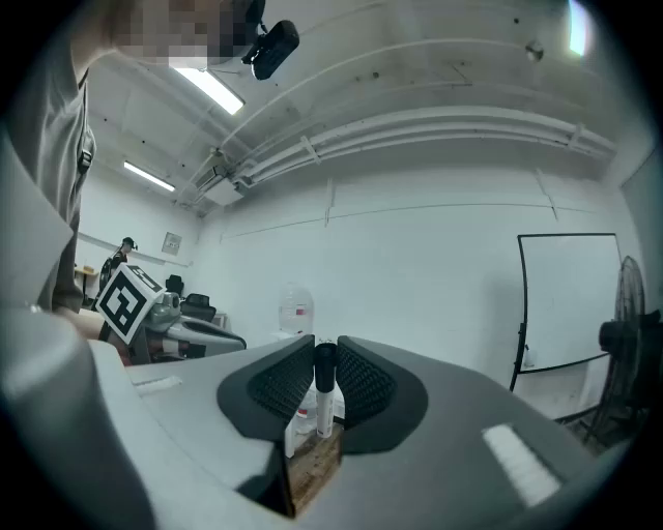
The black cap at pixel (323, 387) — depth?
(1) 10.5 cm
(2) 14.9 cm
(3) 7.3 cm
1
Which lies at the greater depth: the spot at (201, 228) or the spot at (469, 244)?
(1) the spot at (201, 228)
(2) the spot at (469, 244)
1
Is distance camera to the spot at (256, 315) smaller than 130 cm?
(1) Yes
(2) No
2
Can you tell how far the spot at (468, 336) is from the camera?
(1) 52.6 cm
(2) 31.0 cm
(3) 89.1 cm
3
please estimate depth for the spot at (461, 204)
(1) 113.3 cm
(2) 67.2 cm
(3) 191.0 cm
1
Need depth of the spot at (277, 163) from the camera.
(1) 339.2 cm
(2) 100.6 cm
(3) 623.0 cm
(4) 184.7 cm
4
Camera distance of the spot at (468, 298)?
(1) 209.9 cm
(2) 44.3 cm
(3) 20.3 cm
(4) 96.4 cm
4
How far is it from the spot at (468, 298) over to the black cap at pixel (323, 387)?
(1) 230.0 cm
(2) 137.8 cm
2
